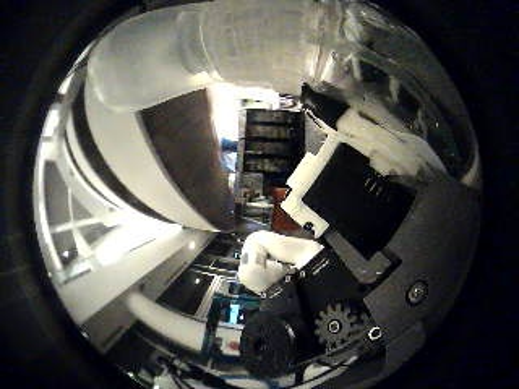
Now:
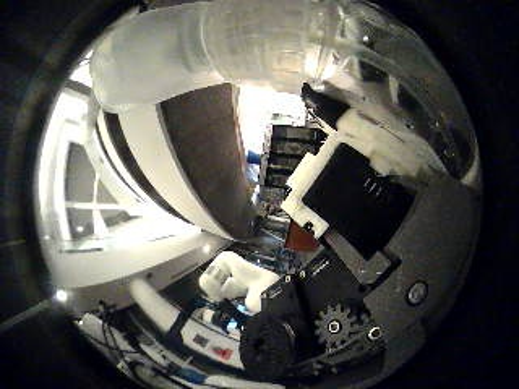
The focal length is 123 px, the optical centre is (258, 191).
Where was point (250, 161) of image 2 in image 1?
[225, 148]
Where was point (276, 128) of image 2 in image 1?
[250, 113]
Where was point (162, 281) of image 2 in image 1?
[156, 289]
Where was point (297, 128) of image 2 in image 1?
[271, 112]
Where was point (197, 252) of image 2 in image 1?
[183, 250]
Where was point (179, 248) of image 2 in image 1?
[164, 252]
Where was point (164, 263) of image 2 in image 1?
[154, 270]
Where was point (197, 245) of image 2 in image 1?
[182, 244]
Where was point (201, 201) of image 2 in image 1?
[183, 195]
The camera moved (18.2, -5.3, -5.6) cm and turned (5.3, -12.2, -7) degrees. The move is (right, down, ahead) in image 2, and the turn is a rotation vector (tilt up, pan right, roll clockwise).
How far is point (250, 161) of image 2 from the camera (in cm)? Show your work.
Same point in image 1: (225, 148)
Lens distortion: small
Corrected for the turn = (225, 148) rotated by (-5.3, 12.2, 7) degrees = (257, 160)
Parallax in x = 257 - 250 = 7 px, too small to triangulate
Depth ~ 360.8 cm
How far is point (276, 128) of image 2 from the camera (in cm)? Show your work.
Same point in image 1: (250, 113)
Lens distortion: too large to triangulate
Depth ~ 309.5 cm
